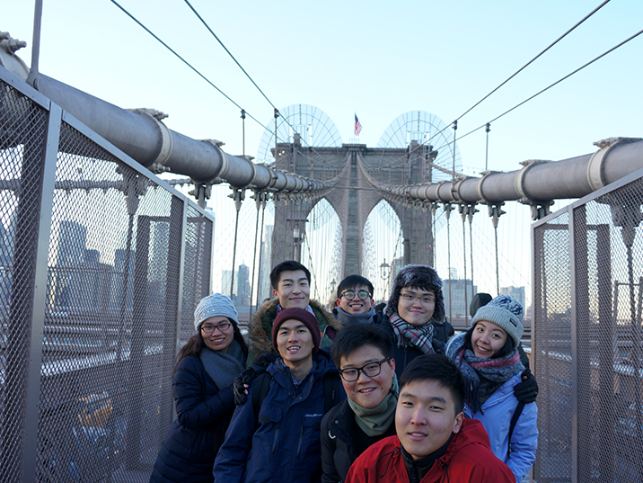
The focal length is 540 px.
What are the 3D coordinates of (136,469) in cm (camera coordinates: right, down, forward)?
(-107, 132, 314)

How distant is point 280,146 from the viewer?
1944 centimetres

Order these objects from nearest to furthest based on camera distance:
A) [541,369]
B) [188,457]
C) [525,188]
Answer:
[188,457] → [541,369] → [525,188]

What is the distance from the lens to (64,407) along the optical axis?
2.09 m

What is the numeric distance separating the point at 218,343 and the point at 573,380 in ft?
7.28

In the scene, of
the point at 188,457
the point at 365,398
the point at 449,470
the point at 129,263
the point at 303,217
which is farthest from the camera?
the point at 303,217

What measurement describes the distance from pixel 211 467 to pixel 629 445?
1.95m

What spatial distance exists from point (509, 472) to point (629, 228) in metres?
1.76

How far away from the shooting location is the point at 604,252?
304 cm

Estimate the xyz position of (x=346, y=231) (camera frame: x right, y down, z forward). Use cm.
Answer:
(83, -33, 1839)

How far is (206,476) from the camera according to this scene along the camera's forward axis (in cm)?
228

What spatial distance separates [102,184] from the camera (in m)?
2.42

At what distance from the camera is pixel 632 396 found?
2584mm

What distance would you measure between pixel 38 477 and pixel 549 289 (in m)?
3.39

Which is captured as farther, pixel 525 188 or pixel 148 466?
pixel 525 188

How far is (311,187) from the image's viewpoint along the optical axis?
12860 mm

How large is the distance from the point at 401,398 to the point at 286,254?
1758cm

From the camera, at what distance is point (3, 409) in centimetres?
170

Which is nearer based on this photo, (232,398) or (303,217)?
(232,398)

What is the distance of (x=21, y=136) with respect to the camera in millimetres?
1740

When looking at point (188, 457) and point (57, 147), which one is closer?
point (57, 147)

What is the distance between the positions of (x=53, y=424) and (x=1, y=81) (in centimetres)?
123

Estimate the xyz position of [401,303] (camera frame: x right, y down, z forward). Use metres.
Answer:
(0.35, 0.27, 2.41)
